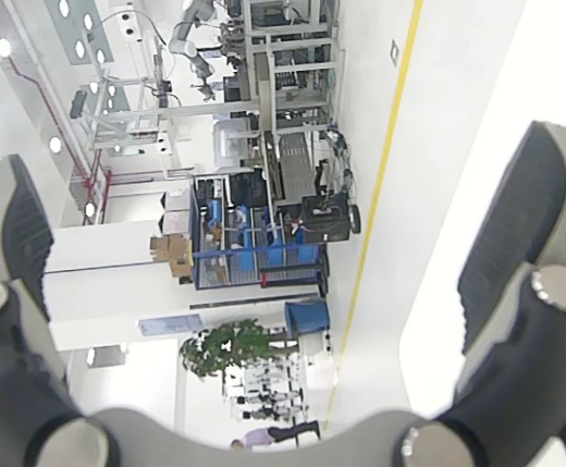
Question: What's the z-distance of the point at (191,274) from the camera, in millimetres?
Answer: 6162

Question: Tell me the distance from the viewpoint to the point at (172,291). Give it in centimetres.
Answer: 629.8

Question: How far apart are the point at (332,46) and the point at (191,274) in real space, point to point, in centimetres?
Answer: 333.0

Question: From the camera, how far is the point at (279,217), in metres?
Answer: 5.113

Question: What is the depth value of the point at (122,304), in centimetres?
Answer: 622.4

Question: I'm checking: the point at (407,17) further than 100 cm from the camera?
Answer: Yes

